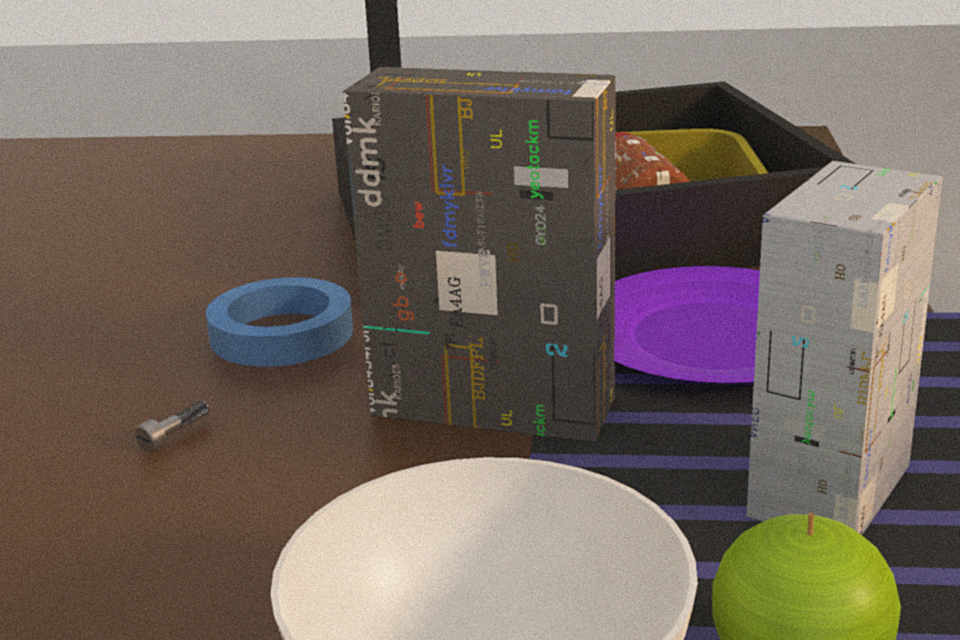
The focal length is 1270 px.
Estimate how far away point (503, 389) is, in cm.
80.0
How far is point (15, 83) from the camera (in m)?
4.69
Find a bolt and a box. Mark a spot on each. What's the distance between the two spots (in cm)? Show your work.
Bolt: at (158, 432), depth ≈ 80.2 cm
Box: at (486, 246), depth ≈ 76.2 cm
Difference in the image plane ≈ 23.6 cm
Depth difference = 80.2 − 76.2 = 4.0 cm
Straight-line distance = √(difference in the image plane² + depth difference²) = √(23.6² + 4.0²) = 23.9 cm
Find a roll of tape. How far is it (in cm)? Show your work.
Pixel: (279, 339)
Opposite edges: (208, 330), (351, 312)
Span in the image = √((351 − 208)² + (330 − 312)²) = 144 px
True span ≈ 10.4 cm
Depth = focal length × true span / span in the image = 1270 × 10.4 / 144 = 91.7 cm
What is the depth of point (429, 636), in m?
0.62
